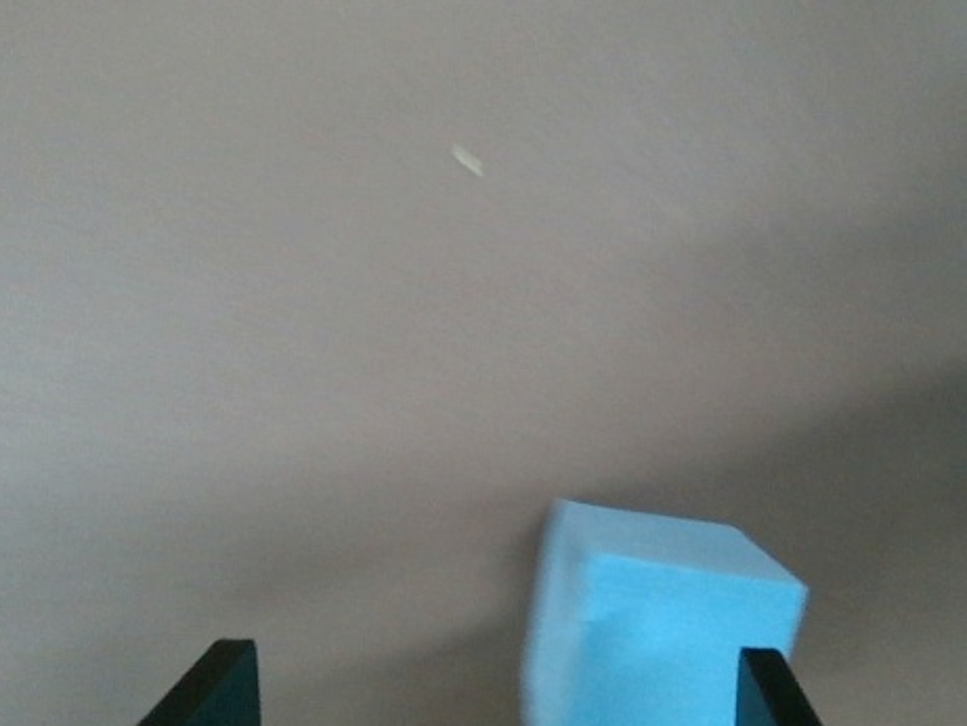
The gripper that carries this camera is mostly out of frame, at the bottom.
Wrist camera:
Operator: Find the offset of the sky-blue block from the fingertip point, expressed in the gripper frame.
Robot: right 0.034 m / up 0.008 m / forward 0.033 m
